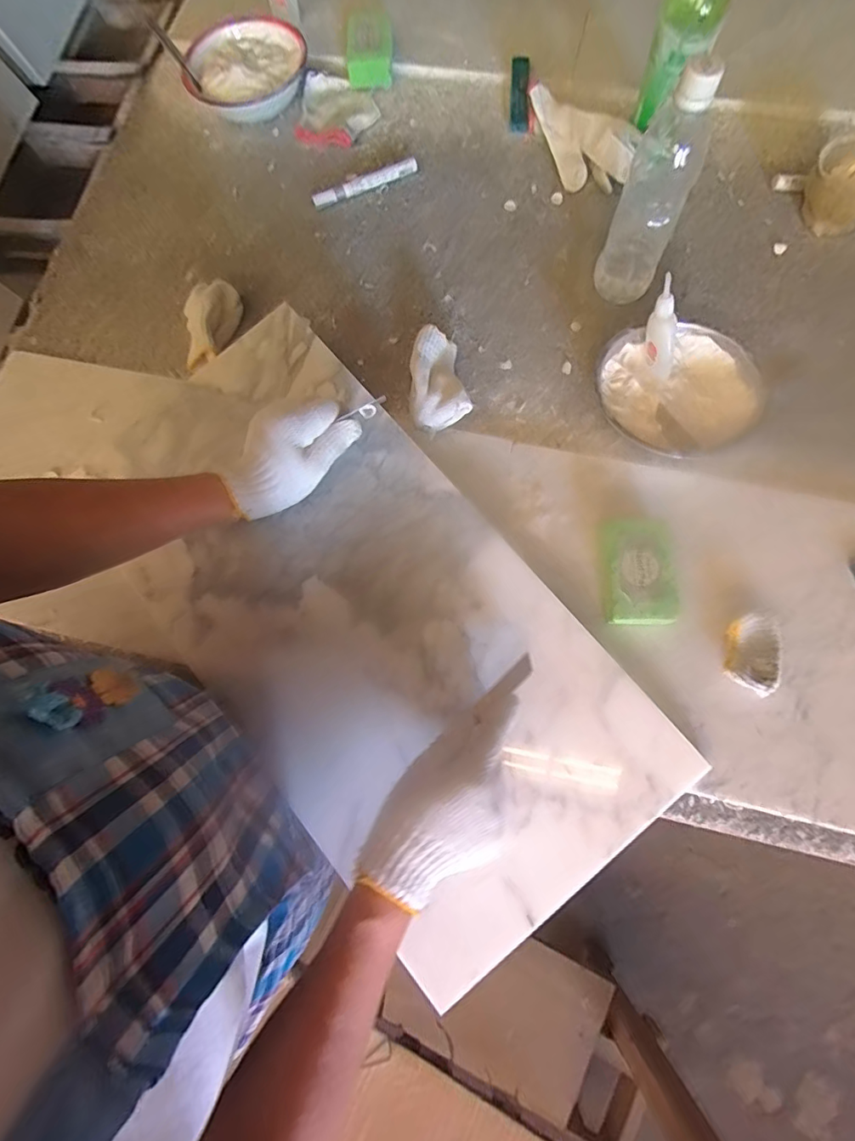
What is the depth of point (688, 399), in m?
0.476
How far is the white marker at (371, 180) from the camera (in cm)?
62.5
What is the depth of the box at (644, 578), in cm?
44.7
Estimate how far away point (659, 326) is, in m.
0.463
